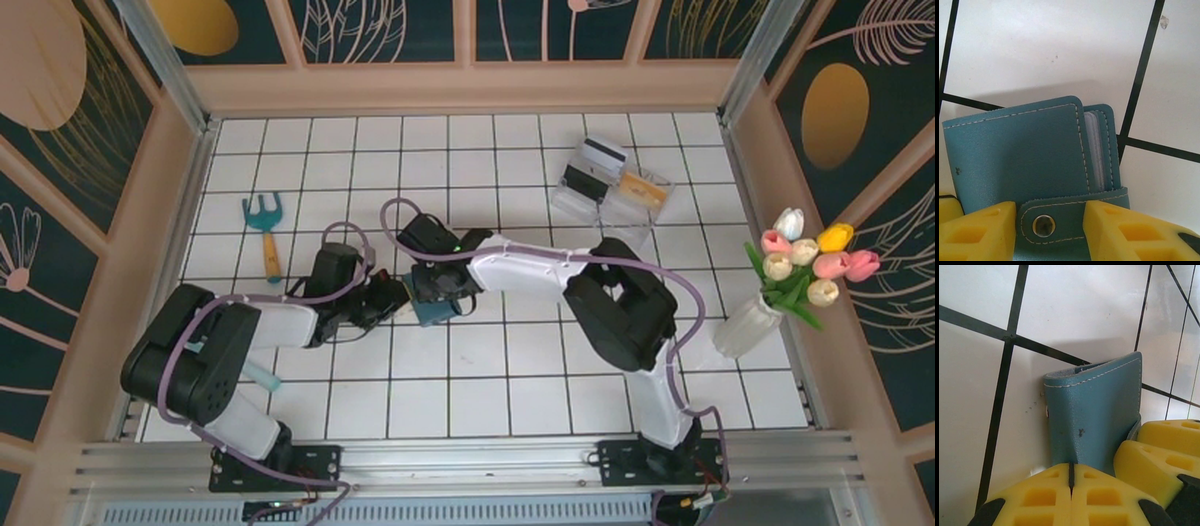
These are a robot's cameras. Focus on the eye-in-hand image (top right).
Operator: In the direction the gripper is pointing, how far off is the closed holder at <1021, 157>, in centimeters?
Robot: 1.0 cm forward.
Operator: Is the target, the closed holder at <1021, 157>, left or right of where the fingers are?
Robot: My answer: left.
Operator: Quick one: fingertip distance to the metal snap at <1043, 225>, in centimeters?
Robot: Approximately 0.7 cm.
